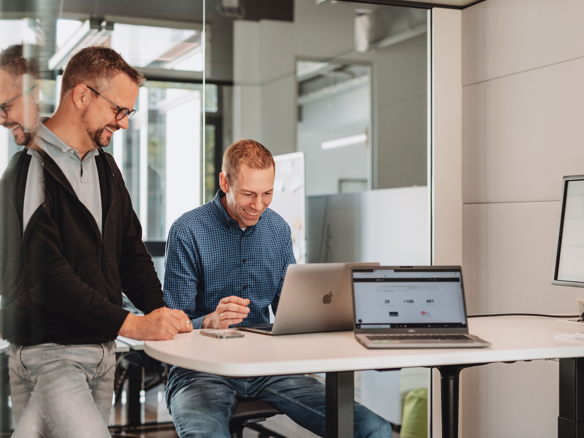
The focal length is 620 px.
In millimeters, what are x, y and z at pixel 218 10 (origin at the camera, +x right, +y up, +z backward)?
(-390, 1099, -3236)

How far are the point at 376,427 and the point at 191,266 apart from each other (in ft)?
2.79

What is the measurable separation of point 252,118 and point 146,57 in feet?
3.47

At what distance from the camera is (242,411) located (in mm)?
1944

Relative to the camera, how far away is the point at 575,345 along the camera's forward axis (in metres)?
1.75

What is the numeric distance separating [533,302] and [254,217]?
141 cm

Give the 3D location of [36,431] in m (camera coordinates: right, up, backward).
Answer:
(-0.70, -0.58, -1.67)

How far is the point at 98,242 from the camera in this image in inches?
69.9

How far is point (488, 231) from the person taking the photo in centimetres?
308

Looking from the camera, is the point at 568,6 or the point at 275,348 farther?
the point at 568,6

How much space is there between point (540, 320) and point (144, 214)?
1929 millimetres

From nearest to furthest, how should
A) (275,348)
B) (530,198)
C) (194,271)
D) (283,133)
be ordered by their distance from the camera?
1. (275,348)
2. (194,271)
3. (530,198)
4. (283,133)

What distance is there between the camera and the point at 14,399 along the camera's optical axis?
1.74 metres

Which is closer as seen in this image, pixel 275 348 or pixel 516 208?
pixel 275 348

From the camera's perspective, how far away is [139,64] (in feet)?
10.2

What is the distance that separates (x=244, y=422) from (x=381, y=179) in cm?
453

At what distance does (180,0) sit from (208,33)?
0.21 metres

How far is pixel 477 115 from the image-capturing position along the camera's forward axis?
3158 mm

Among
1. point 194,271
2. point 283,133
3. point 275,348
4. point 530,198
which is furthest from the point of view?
point 283,133

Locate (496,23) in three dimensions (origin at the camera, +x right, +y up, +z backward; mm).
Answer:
(997, 953, -3012)

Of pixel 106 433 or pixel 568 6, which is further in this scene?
pixel 568 6

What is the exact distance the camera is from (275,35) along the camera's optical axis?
15.9 ft

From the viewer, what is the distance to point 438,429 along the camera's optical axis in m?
3.18
